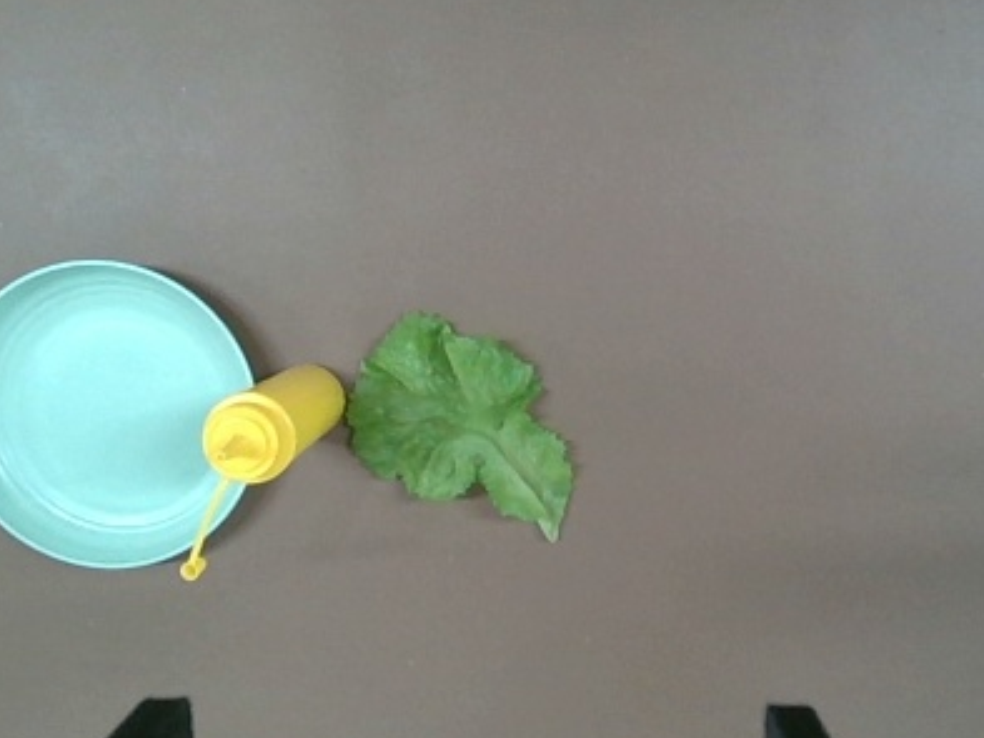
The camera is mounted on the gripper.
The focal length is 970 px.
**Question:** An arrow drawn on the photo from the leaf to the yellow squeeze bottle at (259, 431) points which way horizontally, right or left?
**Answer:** left

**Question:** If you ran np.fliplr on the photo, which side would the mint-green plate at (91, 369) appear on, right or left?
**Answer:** right

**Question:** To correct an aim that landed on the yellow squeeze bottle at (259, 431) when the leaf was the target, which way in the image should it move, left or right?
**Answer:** right

